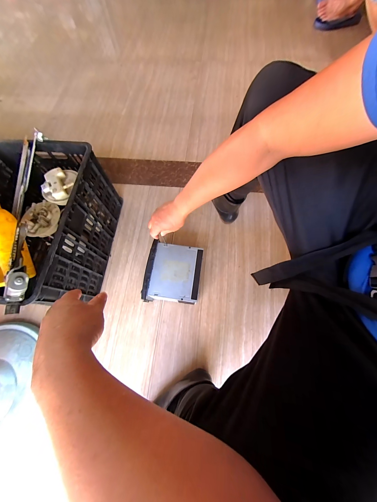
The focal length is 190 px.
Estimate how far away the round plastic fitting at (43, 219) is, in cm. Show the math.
Edges: (21, 219), (59, 219)
Real size ≈ 11.5 cm
Size in pixels = 59 - 21 = 38 px
Distance from the camera = focal length × real size / size in pixels = 190 × 11.5 / 38 = 57.5 cm
